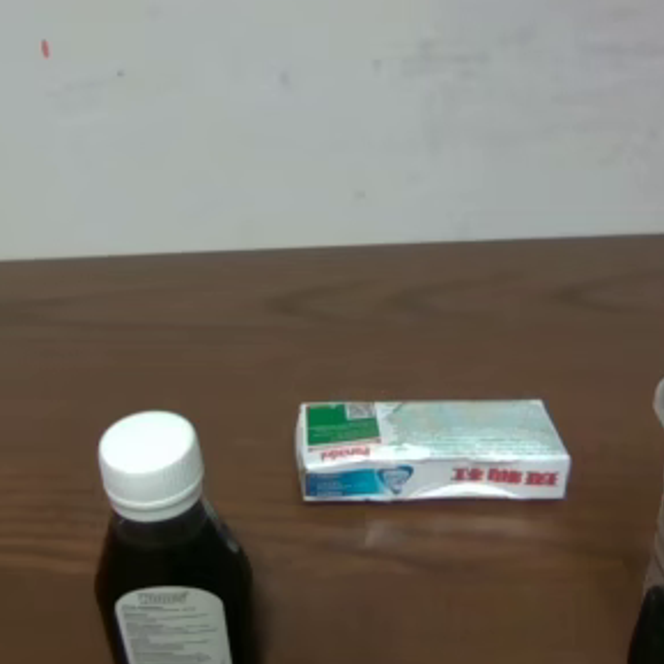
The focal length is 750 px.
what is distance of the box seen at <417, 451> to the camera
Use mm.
Roughly 335 millimeters from the viewpoint.
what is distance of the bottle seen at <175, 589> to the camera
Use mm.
Roughly 234 millimeters from the viewpoint.
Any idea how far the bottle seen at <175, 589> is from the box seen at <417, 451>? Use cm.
My estimate is 14.3 centimeters.
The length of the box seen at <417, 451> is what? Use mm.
I'd guess 119 millimeters.
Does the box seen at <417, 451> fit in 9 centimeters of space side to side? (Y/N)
Y.
